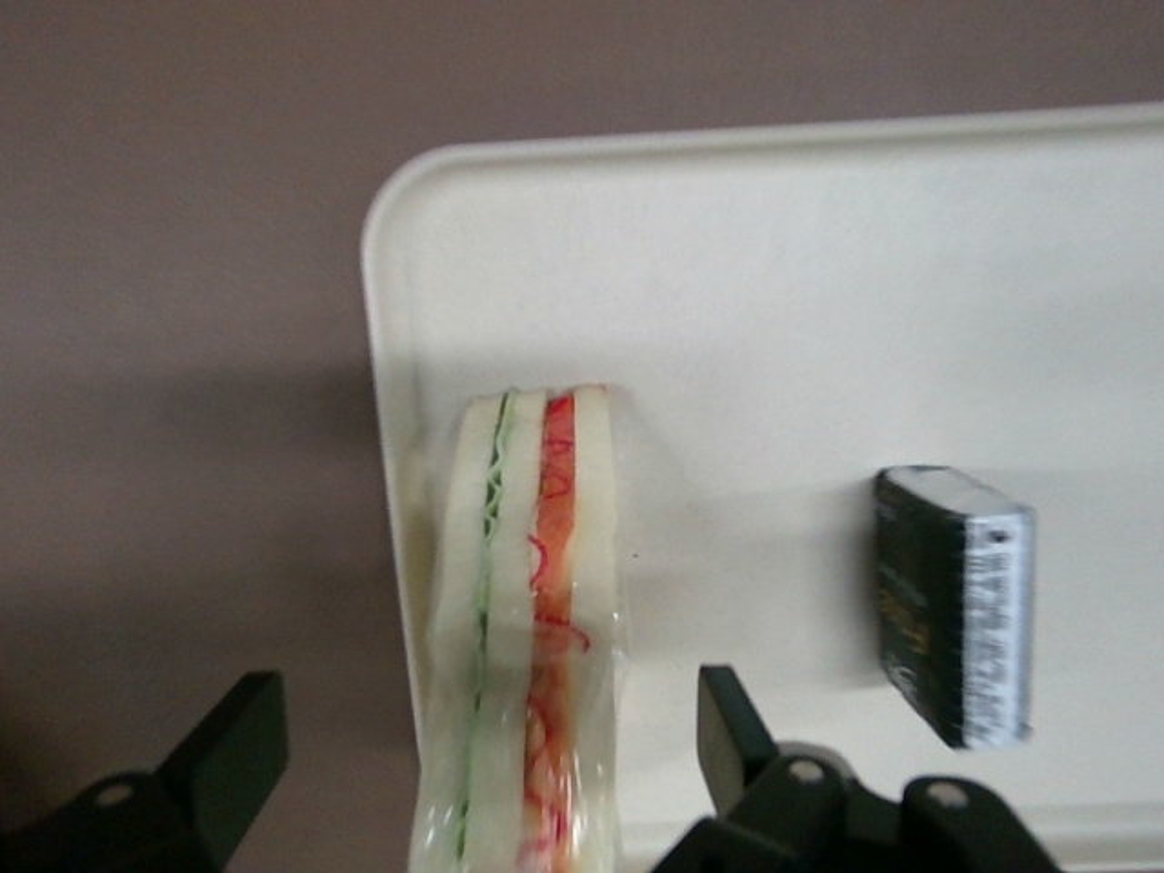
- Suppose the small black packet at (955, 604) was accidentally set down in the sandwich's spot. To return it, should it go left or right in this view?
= right
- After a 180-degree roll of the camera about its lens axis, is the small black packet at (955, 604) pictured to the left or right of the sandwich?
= left
